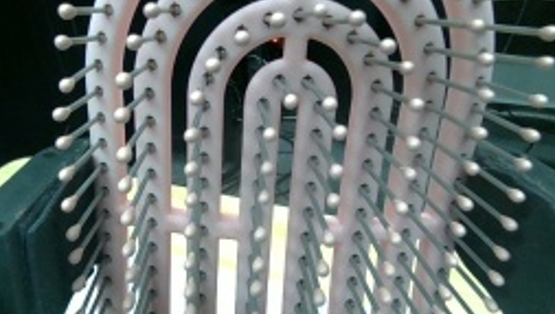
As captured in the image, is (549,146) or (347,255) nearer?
(347,255)

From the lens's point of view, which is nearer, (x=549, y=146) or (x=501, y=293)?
(x=501, y=293)

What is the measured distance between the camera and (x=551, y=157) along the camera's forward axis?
1750 mm

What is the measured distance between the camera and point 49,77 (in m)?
1.36

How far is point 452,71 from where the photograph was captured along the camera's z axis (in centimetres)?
8.9

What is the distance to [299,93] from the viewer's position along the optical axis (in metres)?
0.09

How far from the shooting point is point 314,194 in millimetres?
95

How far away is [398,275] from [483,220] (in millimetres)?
20

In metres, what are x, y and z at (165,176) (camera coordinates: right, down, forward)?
(-0.022, 0.004, 0.094)

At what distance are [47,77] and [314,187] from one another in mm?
1453

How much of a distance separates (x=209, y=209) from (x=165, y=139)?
0.054 ft

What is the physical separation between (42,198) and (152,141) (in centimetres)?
2.4

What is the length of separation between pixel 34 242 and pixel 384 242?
6.5 centimetres

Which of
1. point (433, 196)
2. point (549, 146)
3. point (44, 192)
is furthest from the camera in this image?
point (549, 146)

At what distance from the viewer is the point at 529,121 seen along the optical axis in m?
1.93

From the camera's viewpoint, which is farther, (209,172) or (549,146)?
(549,146)

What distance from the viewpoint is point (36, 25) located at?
4.172 feet

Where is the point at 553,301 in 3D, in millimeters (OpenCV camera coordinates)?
(41, 22, 75)

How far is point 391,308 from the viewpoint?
99 millimetres

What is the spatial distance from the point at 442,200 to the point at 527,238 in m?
0.02

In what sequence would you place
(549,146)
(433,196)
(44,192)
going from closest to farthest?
(44,192) < (433,196) < (549,146)

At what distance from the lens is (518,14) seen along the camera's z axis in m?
1.39

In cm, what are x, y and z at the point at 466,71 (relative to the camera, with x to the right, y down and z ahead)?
(3.3, -1.5, 8.7)
